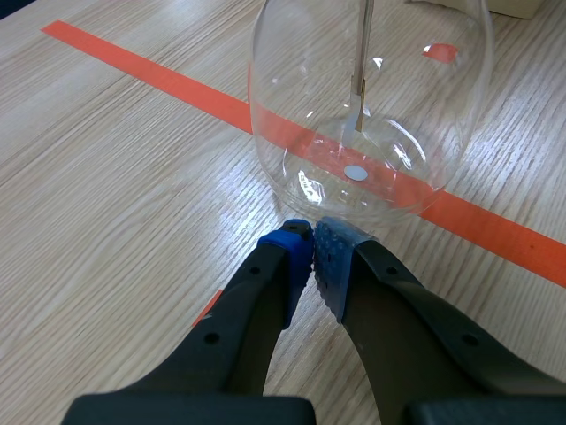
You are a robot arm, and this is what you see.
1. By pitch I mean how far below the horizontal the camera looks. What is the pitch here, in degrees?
56°
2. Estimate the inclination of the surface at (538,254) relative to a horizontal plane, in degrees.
0°
